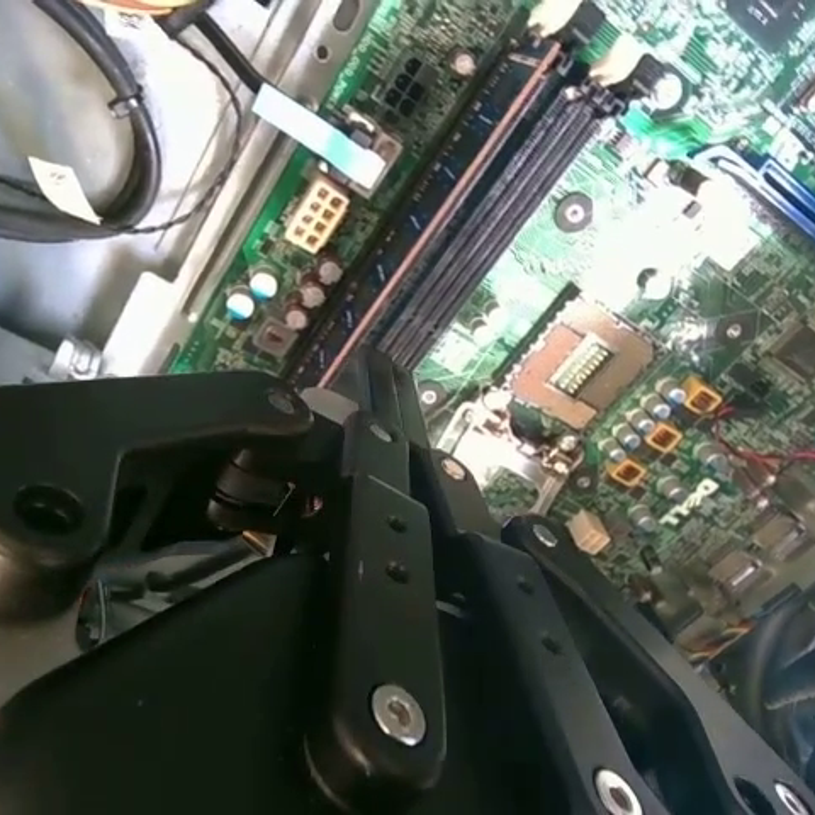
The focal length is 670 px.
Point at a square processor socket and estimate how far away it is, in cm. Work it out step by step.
Location: (591, 355)
Endpoints: (544, 411), (619, 321)
Span in pixels = √((619 - 544)² + (411 - 321)²) = 117 px
True span ≈ 3.9 cm
Depth = focal length · true span / span in pixels = 670 · 3.9 / 117 = 22.3 cm
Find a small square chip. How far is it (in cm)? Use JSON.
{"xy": [805, 352], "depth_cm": 23.2}
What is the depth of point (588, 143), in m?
0.19
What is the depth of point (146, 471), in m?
0.09
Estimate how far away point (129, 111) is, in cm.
18.3
